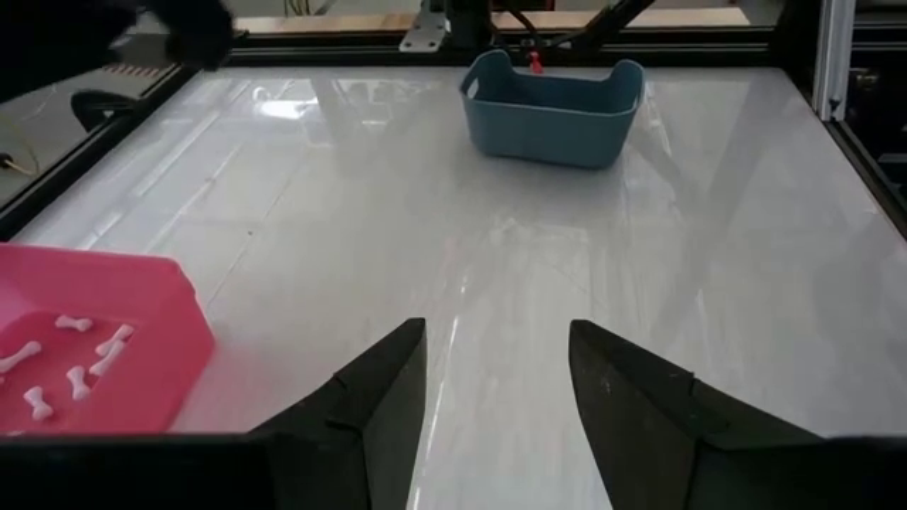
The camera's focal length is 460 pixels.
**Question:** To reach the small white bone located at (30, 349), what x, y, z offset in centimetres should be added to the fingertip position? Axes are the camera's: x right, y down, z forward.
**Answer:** [-29.8, 4.2, 19.7]

